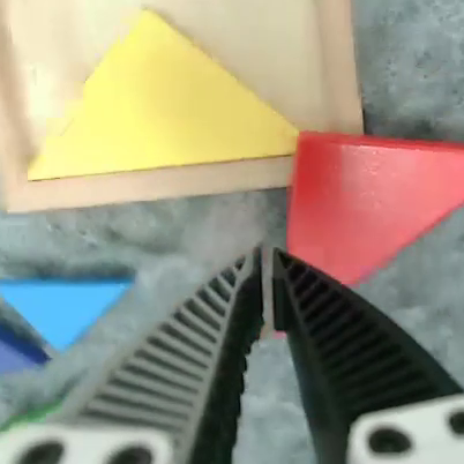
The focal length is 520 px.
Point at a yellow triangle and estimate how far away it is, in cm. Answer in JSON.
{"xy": [163, 111], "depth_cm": 15.7}
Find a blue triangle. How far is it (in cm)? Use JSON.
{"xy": [65, 306], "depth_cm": 17.1}
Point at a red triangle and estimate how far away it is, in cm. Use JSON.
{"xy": [382, 197], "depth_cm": 14.9}
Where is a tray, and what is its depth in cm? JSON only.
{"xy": [329, 19], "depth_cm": 14.5}
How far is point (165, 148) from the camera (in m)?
0.160
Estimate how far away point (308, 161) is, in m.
0.147
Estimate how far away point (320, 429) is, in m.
0.087
